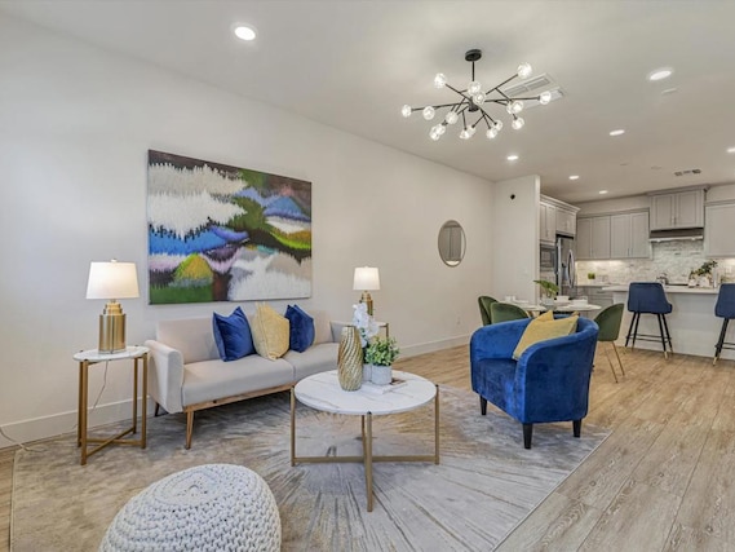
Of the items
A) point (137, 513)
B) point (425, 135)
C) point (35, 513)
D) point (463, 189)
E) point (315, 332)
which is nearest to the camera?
point (137, 513)

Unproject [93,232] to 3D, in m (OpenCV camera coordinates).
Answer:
(-2.05, -0.33, 2.83)

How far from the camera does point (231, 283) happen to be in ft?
11.6

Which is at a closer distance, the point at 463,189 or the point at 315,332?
the point at 315,332

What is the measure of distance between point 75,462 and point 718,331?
736 cm

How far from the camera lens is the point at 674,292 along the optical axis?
224 inches

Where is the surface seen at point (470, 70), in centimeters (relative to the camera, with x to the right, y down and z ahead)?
(85, -171, 318)

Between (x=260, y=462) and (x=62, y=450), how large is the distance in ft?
4.35

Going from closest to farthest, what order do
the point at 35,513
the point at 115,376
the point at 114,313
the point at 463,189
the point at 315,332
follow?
the point at 35,513
the point at 114,313
the point at 115,376
the point at 315,332
the point at 463,189

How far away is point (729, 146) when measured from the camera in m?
4.97

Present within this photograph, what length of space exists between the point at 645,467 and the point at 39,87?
4703 millimetres

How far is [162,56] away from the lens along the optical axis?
2991mm

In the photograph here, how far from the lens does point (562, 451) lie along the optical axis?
2543 mm

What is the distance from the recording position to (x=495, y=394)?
2840 millimetres

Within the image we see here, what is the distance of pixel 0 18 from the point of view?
250 cm

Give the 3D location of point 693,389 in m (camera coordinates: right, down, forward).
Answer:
(3.33, 1.16, 3.96)

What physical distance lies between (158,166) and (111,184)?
374 millimetres

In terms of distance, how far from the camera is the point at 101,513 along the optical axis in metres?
1.82

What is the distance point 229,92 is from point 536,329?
342cm

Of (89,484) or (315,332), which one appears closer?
(89,484)

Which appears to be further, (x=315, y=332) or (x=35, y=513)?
(x=315, y=332)

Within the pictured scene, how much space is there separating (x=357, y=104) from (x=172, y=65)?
1664 millimetres

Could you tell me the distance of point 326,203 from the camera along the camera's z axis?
438cm
